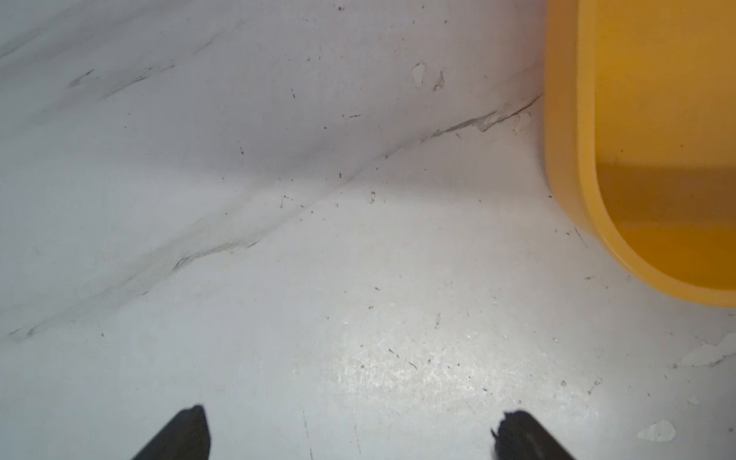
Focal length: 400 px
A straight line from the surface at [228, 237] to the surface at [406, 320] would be 104 millimetres long.
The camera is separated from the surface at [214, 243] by 216 millimetres.
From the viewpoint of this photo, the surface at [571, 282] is 206 millimetres away.
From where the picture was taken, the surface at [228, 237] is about 215 millimetres away.
